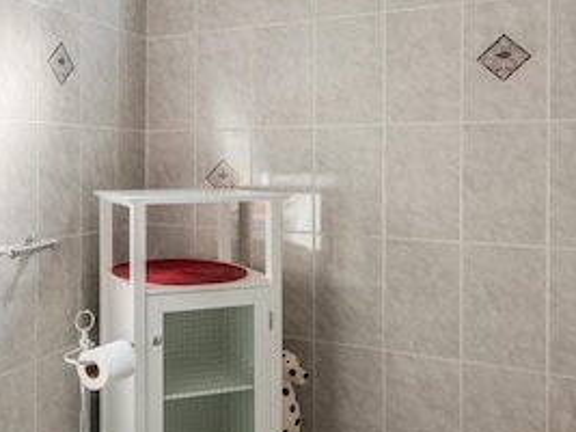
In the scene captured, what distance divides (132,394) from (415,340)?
0.88 meters

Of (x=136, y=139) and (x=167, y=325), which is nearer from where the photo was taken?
(x=167, y=325)

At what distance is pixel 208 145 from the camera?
7.73 feet

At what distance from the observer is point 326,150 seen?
2.24 metres

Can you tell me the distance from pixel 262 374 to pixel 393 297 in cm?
49

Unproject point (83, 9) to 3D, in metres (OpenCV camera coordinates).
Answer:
(-0.62, -0.63, 2.00)

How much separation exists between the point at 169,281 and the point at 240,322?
256 mm

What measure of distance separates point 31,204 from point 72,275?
0.97 ft

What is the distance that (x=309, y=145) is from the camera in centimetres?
226

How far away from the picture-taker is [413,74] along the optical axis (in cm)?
215

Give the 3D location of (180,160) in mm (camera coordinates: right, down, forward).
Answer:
(-380, -192, 2384)

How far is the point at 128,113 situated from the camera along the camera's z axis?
2.29 m

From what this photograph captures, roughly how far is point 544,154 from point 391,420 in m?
0.90

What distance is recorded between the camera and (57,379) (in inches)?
76.9

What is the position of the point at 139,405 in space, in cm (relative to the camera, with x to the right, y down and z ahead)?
(-40, 50, 182)

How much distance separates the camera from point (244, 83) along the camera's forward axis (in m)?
2.31

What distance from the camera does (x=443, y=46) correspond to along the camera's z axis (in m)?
2.12

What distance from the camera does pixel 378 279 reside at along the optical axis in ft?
7.34

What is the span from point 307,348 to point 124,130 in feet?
3.06
